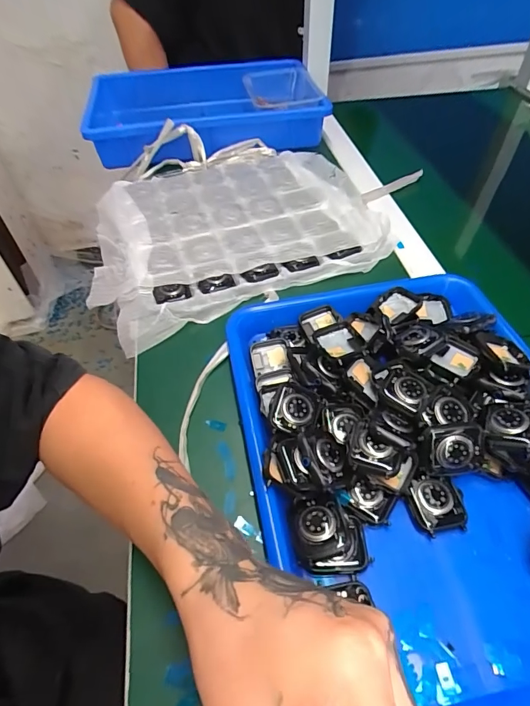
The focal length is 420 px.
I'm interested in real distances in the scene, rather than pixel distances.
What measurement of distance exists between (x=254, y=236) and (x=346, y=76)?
118.5 centimetres

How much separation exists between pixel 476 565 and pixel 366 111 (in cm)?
89.7

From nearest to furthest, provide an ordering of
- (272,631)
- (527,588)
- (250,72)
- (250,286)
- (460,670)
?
1. (272,631)
2. (460,670)
3. (527,588)
4. (250,286)
5. (250,72)

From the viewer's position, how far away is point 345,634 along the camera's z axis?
0.155 m

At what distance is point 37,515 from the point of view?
3.363 feet

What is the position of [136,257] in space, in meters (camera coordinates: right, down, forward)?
(-0.148, -0.109, 0.476)

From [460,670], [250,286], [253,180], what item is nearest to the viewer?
[460,670]

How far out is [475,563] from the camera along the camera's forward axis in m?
0.274

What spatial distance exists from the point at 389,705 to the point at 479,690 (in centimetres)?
13.7

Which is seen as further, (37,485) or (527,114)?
(37,485)

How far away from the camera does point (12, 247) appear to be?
1.257 meters

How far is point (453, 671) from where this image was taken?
0.784 ft

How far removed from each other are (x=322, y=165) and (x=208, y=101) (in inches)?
14.02

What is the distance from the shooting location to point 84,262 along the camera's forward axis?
1.620m

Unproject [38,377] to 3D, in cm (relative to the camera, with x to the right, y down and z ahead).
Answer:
(-16.5, 1.8, 30.4)

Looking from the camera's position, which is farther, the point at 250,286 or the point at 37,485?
the point at 37,485

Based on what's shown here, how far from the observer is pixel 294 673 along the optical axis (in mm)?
153

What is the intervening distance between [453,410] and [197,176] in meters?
0.483

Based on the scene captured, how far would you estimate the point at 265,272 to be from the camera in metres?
0.456

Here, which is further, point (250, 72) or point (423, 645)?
point (250, 72)

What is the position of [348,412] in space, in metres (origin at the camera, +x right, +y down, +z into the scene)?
(0.066, 0.047, 0.330)

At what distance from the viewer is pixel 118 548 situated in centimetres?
102.7

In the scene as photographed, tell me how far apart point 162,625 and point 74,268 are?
1584 mm
